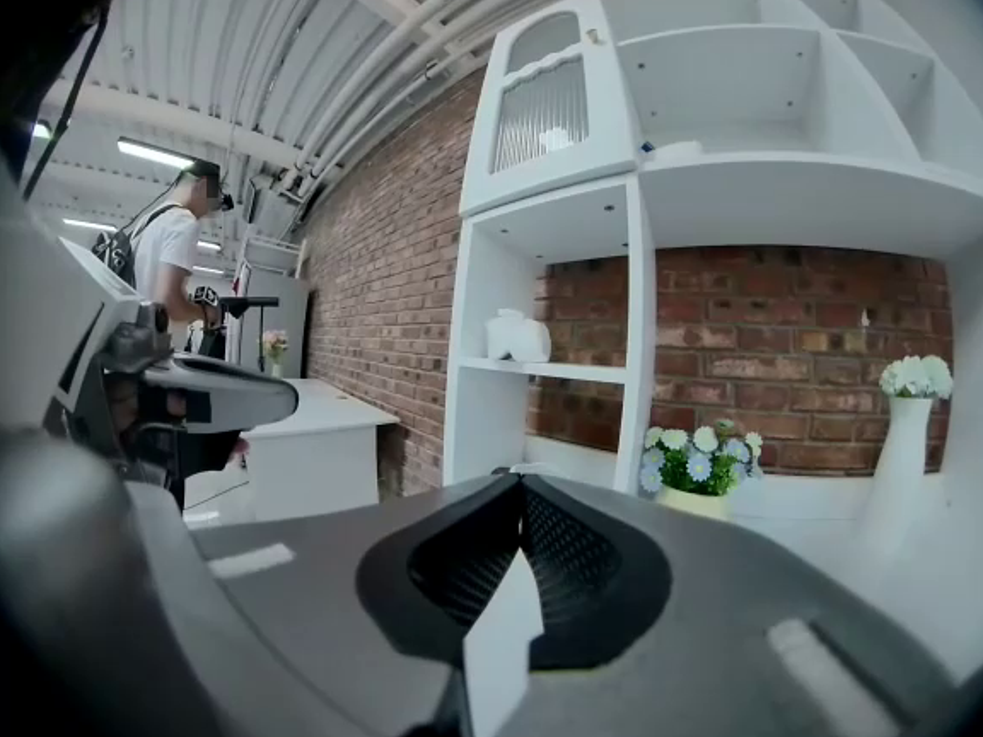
The estimated width of the pack at pixel 517,336 is eight centimetres.
From the viewpoint of this photo, the pack at pixel 517,336 is thirty-three centimetres away.
